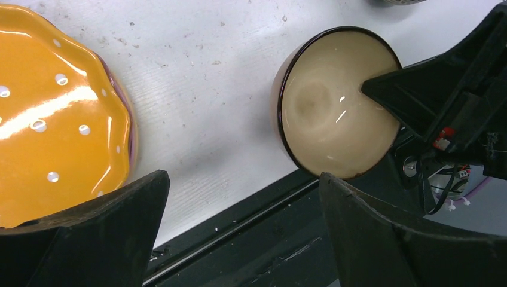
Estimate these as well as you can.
Tell me which way, left or right, the TCP should go for the orange white-dotted scalloped plate at column 54, row 113.
Answer:
Left.
fingertips to the orange white-dotted scalloped plate at column 54, row 113, forward component along the gripper's axis only, in cm?
Answer:
Around 6.6 centimeters.
What is the fingertip distance to the pink plate at column 133, row 140, in cm?
Answer:
Around 13.5 centimeters.
